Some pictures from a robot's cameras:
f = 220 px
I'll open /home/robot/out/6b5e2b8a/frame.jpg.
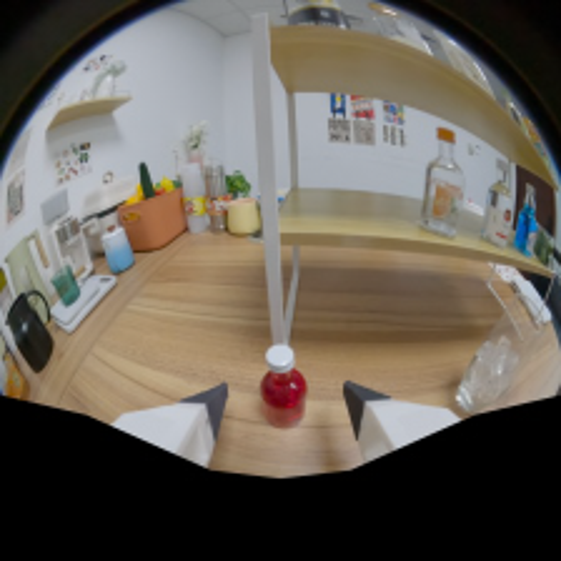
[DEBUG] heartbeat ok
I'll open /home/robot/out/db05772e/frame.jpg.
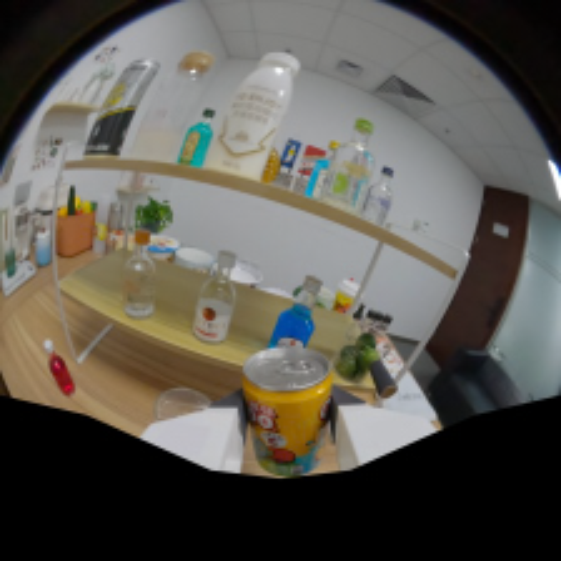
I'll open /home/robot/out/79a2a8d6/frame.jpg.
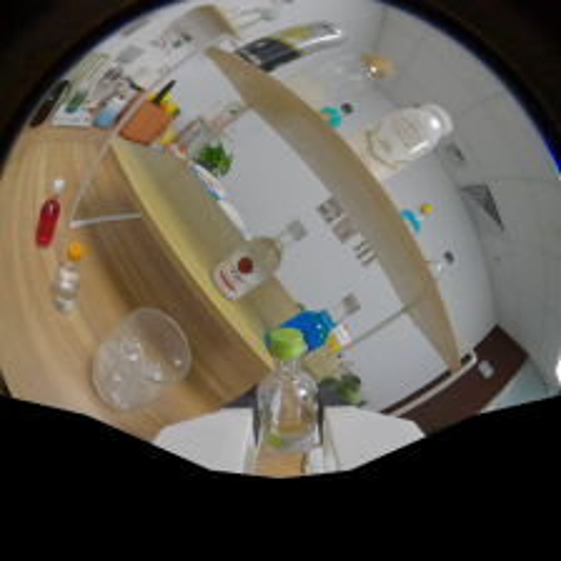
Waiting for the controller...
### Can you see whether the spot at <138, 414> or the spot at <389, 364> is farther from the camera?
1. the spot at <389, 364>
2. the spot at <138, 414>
1.

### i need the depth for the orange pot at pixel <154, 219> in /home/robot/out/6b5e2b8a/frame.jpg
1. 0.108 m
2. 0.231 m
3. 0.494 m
3.

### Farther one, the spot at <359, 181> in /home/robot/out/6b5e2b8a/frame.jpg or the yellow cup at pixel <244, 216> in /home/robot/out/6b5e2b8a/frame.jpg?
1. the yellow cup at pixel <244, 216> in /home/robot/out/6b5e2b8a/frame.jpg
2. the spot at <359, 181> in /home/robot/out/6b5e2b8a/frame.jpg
2.

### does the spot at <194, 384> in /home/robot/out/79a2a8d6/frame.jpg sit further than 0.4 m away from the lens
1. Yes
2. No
2.

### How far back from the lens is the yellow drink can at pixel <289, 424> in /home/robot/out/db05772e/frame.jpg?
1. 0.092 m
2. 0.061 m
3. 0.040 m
1.

